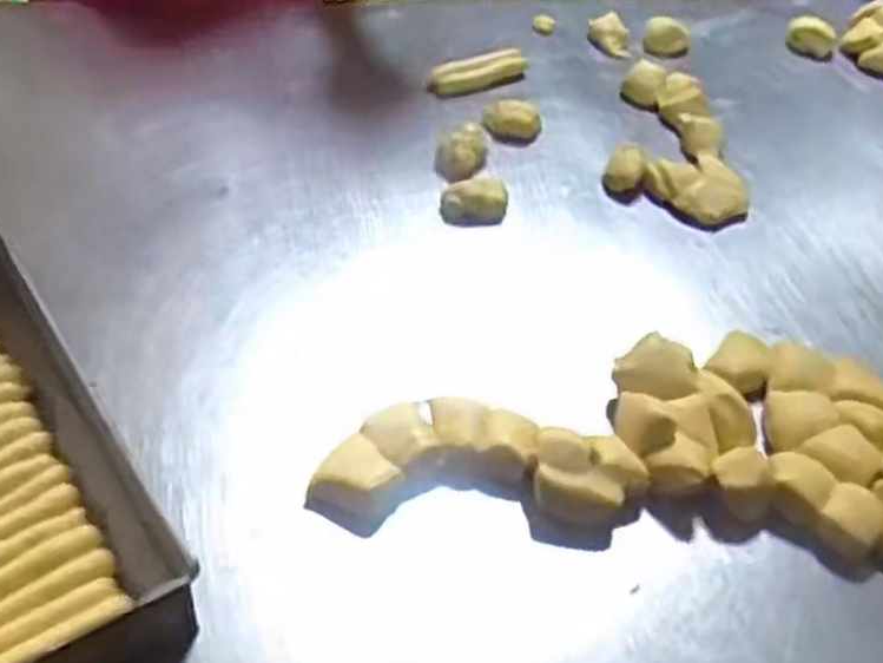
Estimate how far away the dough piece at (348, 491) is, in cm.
55.2
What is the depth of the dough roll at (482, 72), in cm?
89.4
